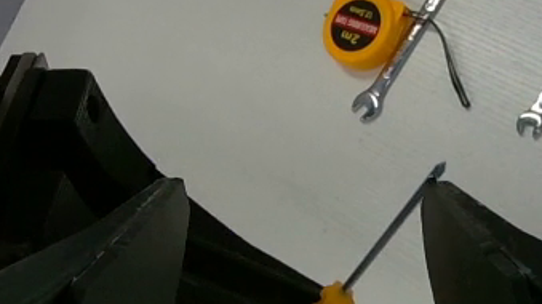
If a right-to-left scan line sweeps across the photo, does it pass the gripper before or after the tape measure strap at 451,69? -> after
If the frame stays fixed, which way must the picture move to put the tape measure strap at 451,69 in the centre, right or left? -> left
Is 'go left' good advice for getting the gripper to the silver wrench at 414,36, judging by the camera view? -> no
